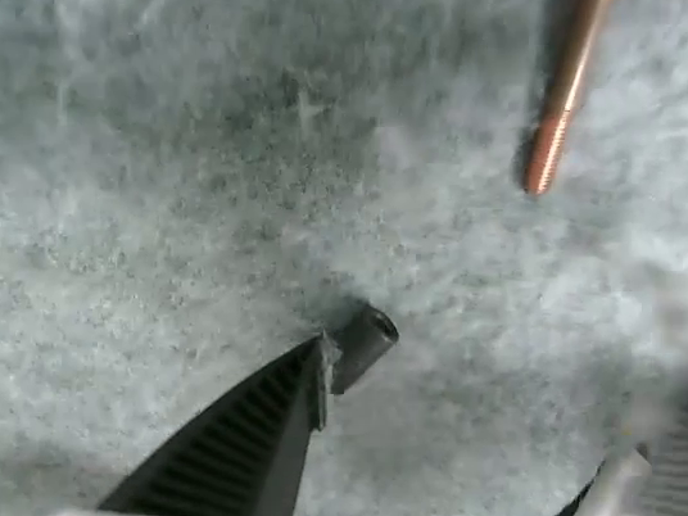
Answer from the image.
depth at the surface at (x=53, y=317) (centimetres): 23
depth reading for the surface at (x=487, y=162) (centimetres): 20
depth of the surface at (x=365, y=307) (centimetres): 22
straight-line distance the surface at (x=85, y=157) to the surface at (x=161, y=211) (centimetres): 3
